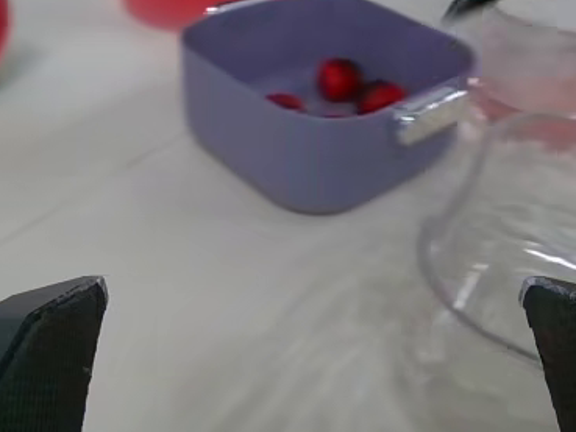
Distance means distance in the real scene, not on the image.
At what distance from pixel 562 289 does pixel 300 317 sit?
0.184m

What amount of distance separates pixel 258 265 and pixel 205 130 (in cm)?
10.2

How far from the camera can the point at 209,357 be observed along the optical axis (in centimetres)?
24.9

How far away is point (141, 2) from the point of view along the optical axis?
507mm

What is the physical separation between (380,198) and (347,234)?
1.44 inches

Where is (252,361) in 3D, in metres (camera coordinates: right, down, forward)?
(-0.015, 0.060, 0.249)

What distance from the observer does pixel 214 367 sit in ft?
0.805

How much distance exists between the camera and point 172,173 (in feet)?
1.148

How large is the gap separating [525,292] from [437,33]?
0.296 meters

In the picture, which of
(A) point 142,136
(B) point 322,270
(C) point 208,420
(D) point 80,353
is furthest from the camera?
(A) point 142,136

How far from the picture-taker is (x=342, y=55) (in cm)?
42.7

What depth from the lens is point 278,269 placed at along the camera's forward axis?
0.293 metres

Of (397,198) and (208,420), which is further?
(397,198)

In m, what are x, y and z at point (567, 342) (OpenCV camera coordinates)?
(0.040, 0.018, 0.089)

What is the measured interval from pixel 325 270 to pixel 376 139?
0.070 meters

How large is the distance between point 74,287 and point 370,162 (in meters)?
0.241

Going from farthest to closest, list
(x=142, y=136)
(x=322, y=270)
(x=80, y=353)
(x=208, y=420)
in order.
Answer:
1. (x=142, y=136)
2. (x=322, y=270)
3. (x=208, y=420)
4. (x=80, y=353)

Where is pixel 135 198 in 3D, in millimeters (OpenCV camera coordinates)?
(-83, -9, 331)

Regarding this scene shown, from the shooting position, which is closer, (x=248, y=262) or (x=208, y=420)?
(x=208, y=420)

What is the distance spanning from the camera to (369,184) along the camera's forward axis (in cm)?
32.6

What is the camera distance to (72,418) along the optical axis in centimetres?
8.0

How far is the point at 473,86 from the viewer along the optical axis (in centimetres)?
33.3

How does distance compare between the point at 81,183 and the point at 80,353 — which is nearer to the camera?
the point at 80,353
